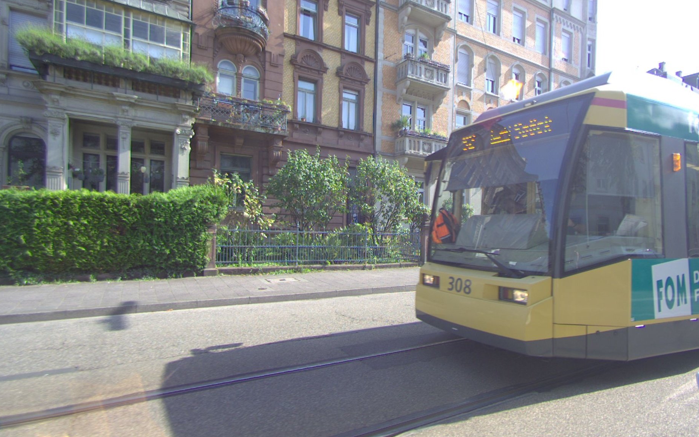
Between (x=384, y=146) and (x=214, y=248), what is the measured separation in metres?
11.9

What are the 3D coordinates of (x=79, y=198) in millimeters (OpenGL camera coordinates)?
(-6006, 428, -8391)

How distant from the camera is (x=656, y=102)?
4318 mm

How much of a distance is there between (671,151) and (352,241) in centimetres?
930

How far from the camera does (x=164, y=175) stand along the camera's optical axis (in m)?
14.6

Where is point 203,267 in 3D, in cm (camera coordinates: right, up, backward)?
(-375, -122, -960)

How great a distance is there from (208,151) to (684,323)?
15296mm

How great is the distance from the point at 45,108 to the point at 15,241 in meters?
5.36

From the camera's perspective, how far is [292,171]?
12866mm

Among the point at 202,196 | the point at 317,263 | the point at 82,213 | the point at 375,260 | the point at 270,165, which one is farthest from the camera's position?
the point at 270,165

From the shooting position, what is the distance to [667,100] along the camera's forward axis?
14.7ft

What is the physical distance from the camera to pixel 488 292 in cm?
439

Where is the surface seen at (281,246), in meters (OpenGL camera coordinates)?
(-2.16, -0.88, -11.91)

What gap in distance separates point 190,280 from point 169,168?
5689 mm

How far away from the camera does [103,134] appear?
540 inches

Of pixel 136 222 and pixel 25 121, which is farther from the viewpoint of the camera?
pixel 25 121

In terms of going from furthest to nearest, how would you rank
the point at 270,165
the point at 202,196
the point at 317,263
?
the point at 270,165 > the point at 317,263 > the point at 202,196

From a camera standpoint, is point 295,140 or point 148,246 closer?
point 148,246

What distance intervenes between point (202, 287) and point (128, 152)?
851cm

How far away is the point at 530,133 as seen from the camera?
496 cm

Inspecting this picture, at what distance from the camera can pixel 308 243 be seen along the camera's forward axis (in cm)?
1148

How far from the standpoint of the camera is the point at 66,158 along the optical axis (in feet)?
41.9

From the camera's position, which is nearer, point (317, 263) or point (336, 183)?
point (317, 263)
